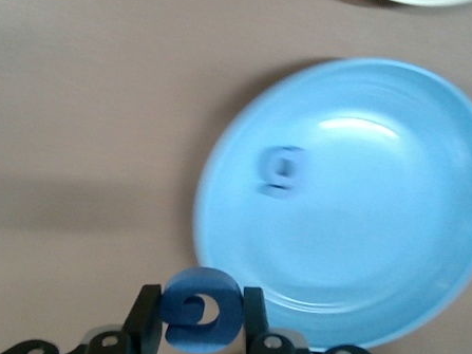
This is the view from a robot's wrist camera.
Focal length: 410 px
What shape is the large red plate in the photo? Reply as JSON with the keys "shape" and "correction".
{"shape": "round", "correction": "The large plate is blue, not red."}
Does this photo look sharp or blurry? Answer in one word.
Blurry
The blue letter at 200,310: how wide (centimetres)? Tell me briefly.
Looks like 3.0 cm.
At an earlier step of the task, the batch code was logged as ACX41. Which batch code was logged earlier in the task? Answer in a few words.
Batch code ACX41
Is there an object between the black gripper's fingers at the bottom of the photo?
Yes, there is.
